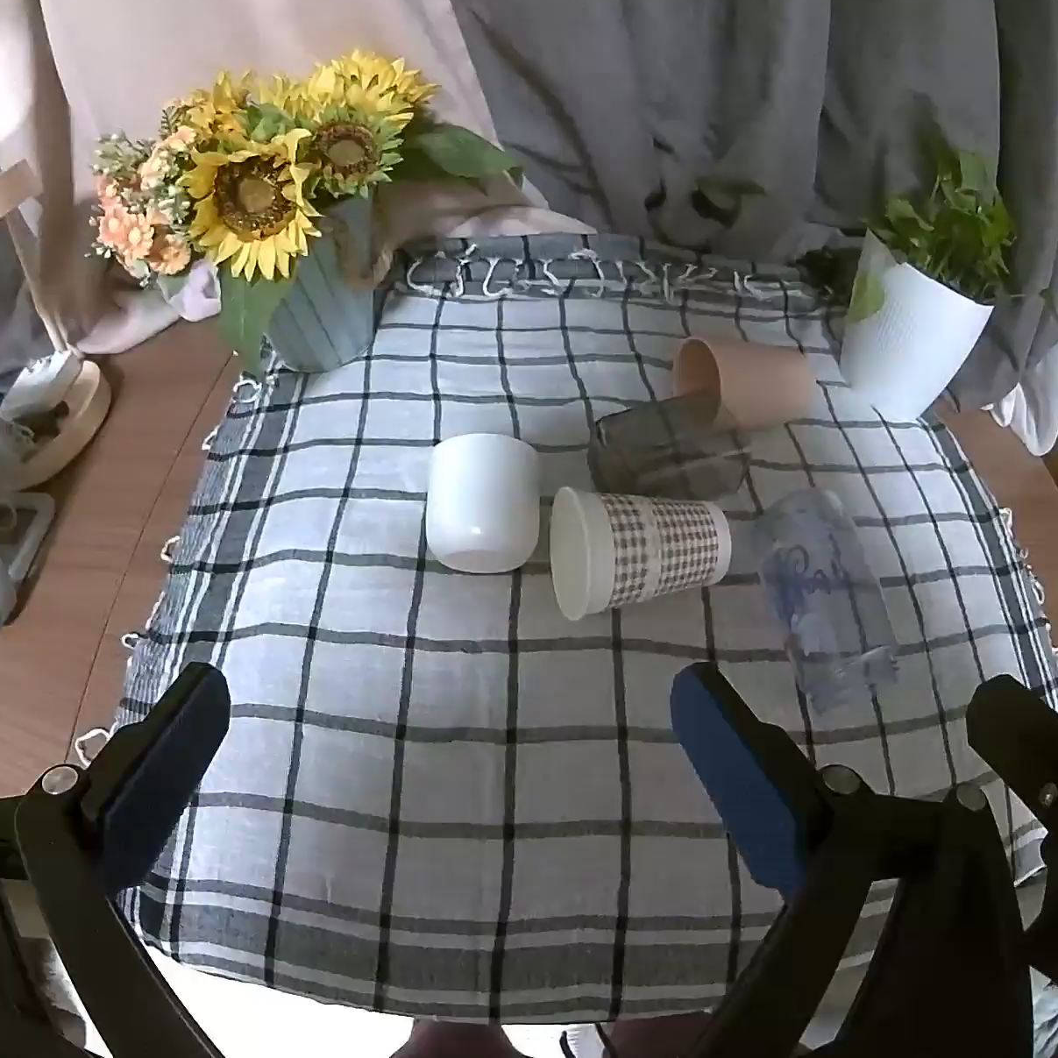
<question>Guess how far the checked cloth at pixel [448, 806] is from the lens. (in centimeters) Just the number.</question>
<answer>24.6</answer>
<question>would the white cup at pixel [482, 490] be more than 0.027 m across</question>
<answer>yes</answer>
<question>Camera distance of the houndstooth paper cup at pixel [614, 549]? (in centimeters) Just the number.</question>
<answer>25.9</answer>
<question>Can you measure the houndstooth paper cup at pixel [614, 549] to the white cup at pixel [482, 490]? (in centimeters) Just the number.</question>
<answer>7.7</answer>
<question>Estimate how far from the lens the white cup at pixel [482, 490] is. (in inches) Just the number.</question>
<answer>11.4</answer>
